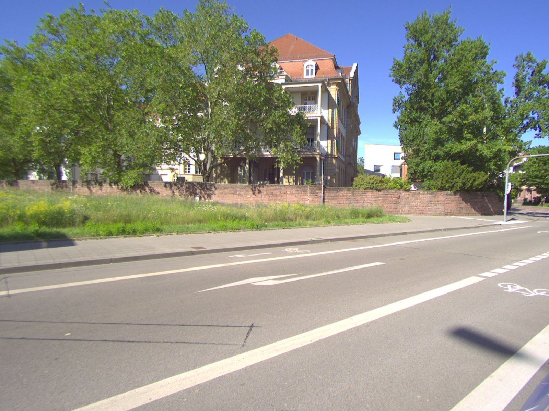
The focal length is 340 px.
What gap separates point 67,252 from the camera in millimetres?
8462

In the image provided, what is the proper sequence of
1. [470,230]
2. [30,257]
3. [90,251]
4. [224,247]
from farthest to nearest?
[470,230]
[224,247]
[90,251]
[30,257]

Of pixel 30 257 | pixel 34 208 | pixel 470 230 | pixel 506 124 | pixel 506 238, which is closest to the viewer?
pixel 30 257

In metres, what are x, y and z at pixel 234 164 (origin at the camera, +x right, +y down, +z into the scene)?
(-5.28, -5.26, 46.04)

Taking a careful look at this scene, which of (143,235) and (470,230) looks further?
(470,230)

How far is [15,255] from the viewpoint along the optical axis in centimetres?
799

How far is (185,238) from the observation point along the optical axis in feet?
37.0

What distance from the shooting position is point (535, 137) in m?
30.5

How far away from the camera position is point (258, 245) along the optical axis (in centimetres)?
1077

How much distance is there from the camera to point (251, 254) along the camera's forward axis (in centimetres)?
936

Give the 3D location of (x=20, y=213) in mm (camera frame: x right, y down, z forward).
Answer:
(-7978, 249, 11060)

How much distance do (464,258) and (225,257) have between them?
645 cm

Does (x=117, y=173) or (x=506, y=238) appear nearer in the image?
(x=506, y=238)

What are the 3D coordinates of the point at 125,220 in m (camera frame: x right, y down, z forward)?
(-5.51, 0.53, 12.90)

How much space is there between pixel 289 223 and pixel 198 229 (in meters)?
4.53

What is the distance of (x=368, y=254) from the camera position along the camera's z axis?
9598 mm

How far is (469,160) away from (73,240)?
107 ft

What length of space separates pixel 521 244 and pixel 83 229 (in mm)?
15079

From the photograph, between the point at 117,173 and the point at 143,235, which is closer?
the point at 143,235

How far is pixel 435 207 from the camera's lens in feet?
101

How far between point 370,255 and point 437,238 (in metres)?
6.02

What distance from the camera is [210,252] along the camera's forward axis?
961 cm

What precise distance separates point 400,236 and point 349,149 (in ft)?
130
